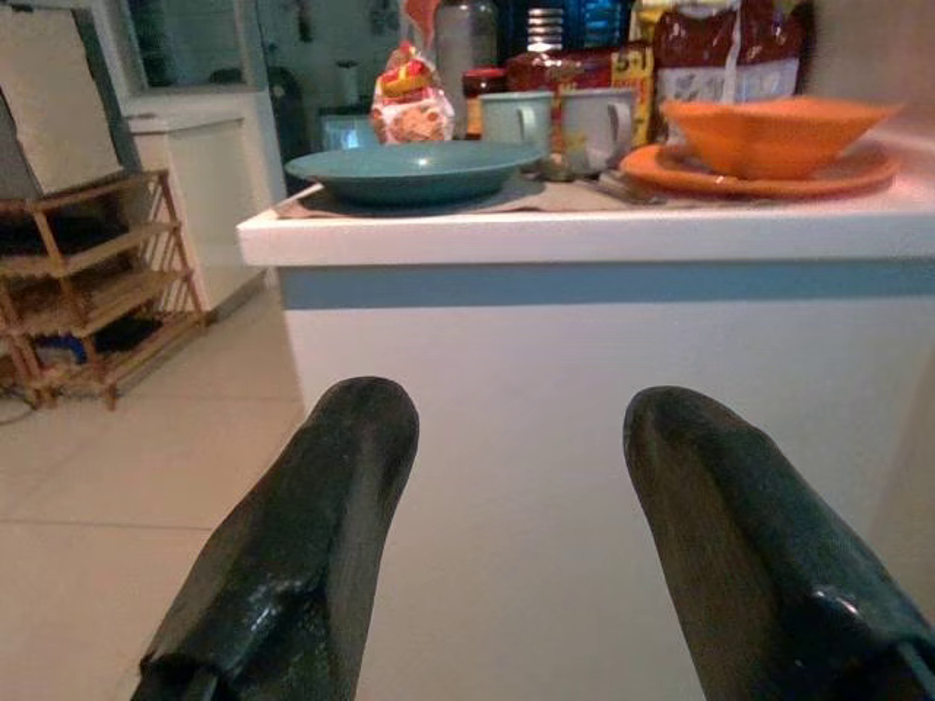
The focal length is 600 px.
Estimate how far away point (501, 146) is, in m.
0.592
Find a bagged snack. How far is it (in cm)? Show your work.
Location: (411, 110)
Edge pixels: (374, 95), (442, 90)
Size in the image = √((442 − 374)² + (95 − 90)²) = 68 px
Real size ≈ 8.7 cm
Distance from the camera = focal length × real size ÷ size in the image = 600 × 8.7 ÷ 68 = 76.8 cm
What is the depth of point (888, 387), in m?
0.493
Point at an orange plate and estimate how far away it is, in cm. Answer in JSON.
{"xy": [852, 164], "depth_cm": 50.6}
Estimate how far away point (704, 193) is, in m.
0.476
